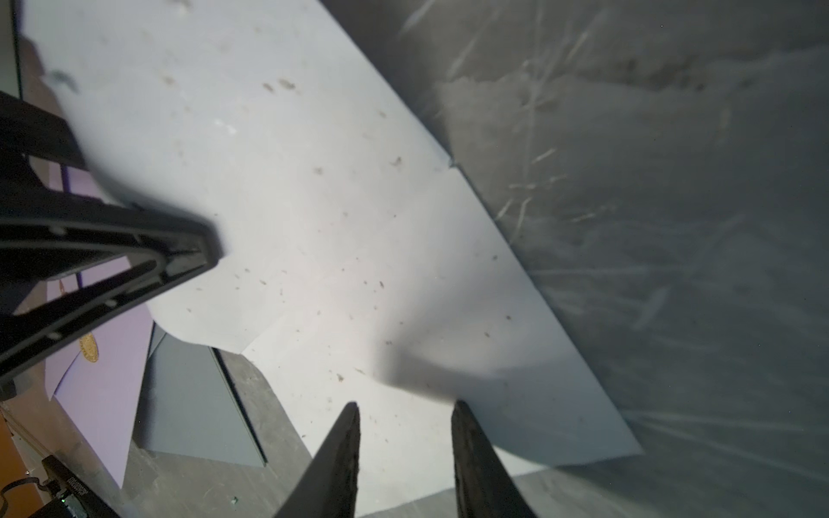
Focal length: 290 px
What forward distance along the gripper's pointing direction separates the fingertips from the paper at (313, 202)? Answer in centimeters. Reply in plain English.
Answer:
Only counting the approach direction, the paper at (313, 202) is forward of the fingertip plane by 2.3 centimeters.
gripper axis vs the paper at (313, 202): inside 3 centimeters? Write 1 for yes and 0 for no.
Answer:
0
